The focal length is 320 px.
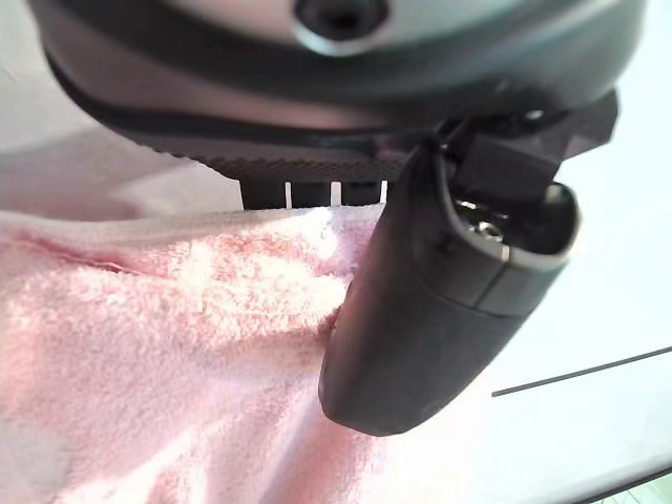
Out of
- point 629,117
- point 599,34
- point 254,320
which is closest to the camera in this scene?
point 599,34

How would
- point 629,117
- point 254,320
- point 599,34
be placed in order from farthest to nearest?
point 629,117 > point 254,320 > point 599,34

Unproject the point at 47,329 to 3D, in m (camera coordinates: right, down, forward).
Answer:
(-0.098, 0.022, 0.107)

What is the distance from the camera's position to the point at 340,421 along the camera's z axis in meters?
0.09

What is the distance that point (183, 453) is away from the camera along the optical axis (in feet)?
0.37

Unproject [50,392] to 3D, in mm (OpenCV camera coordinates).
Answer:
(-100, 46, 111)

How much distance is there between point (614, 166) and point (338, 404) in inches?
7.73

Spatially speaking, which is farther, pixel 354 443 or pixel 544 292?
pixel 354 443

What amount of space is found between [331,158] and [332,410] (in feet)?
0.23

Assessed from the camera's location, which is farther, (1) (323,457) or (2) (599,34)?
(1) (323,457)

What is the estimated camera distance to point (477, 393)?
0.424 feet

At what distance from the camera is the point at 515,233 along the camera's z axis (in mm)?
50

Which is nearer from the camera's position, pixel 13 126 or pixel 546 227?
pixel 546 227

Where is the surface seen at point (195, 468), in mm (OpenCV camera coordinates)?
(-51, 75, 115)

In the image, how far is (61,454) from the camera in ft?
0.39

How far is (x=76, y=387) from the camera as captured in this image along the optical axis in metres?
0.11

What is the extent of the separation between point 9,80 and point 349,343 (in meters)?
0.14

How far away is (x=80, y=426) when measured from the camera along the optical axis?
114 mm

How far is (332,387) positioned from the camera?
0.293 ft

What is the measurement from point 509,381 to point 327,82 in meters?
0.24

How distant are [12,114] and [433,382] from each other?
0.15m

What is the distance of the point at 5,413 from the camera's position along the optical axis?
0.11 m

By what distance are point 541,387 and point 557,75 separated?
25.2cm
